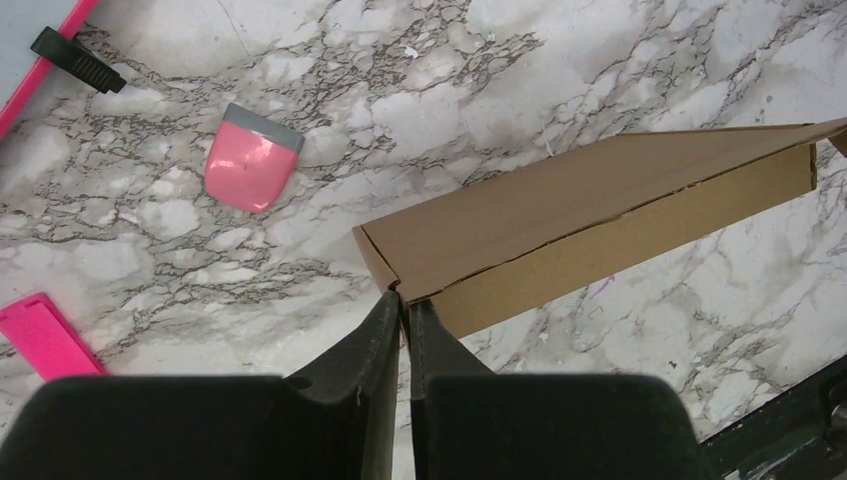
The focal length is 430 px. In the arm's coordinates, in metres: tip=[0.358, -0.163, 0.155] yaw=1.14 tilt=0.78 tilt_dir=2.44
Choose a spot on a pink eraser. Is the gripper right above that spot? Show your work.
Pink eraser: at (36, 329)
Spot straight below the gripper: (395, 288)
Offset right in the picture ~ -0.177 m
Offset up in the picture ~ -0.038 m
Picture right, in the arm's axes = (cos(yaw), sin(yaw)) = (cos(1.14), sin(1.14)) = (0.418, 0.909)
Picture up, in the arm's axes = (-sin(yaw), cos(yaw)) = (-0.909, 0.418)
Move = offset right * picture right + offset up * picture up = -0.177 * (0.418, 0.909) + (-0.038) * (-0.909, 0.418) = (-0.039, -0.177) m
Target = tip + move = (0.358, -0.163) + (-0.039, -0.177) = (0.319, -0.340) m
Length of the move = sqrt((-0.039)**2 + (-0.177)**2) = 0.181 m
Lined up (within 0.02 m)? 0.181 >= 0.02, so no
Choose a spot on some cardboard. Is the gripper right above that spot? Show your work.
Cardboard: at (530, 234)
Spot straight below the gripper: (395, 288)
Offset right in the picture ~ 0.053 m
Offset up in the picture ~ 0.020 m
Picture right, in the arm's axes = (cos(yaw), sin(yaw)) = (cos(1.14), sin(1.14)) = (0.418, 0.909)
Picture up, in the arm's axes = (-sin(yaw), cos(yaw)) = (-0.909, 0.418)
Move = offset right * picture right + offset up * picture up = 0.053 * (0.418, 0.909) + 0.020 * (-0.909, 0.418) = (0.004, 0.057) m
Target = tip + move = (0.358, -0.163) + (0.004, 0.057) = (0.362, -0.106) m
Length of the move = sqrt(0.004**2 + 0.057**2) = 0.057 m
Lined up (within 0.02 m)? 0.057 >= 0.02, so no
